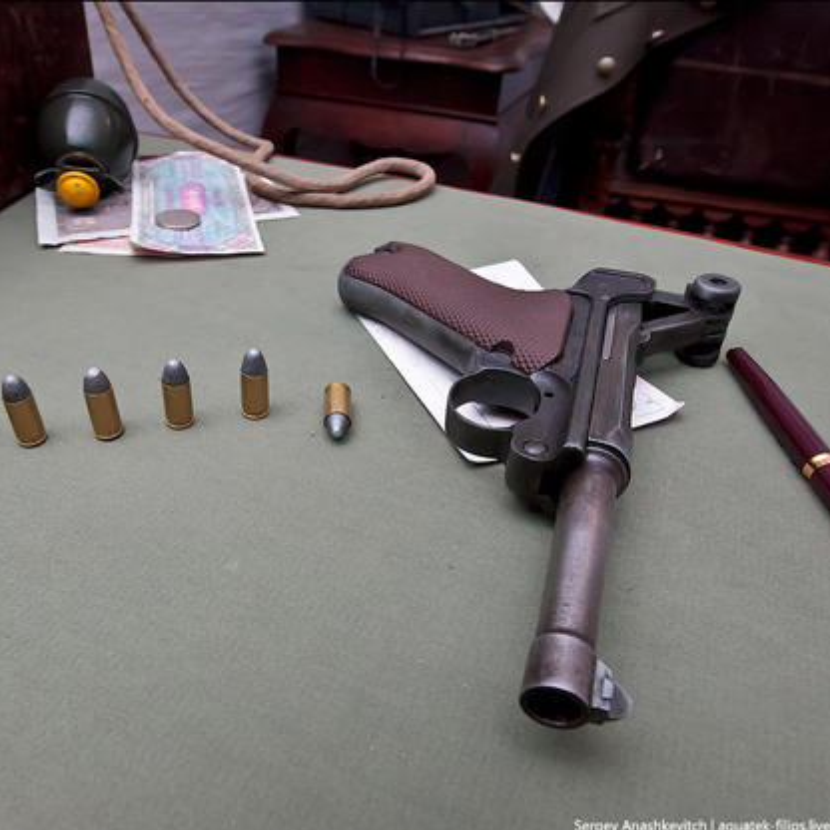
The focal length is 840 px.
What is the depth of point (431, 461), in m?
0.318
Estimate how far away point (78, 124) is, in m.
0.469
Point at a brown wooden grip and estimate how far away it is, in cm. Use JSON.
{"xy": [471, 304], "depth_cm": 35.0}
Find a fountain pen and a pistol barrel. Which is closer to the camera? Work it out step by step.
Fountain pen: pixel (817, 463), depth: about 30.9 cm
Pistol barrel: pixel (575, 605), depth: about 23.0 cm
Compare the depths: 23.0 < 30.9
Answer: pistol barrel
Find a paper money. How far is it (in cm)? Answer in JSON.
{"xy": [196, 196], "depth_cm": 52.1}
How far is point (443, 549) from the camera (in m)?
0.283
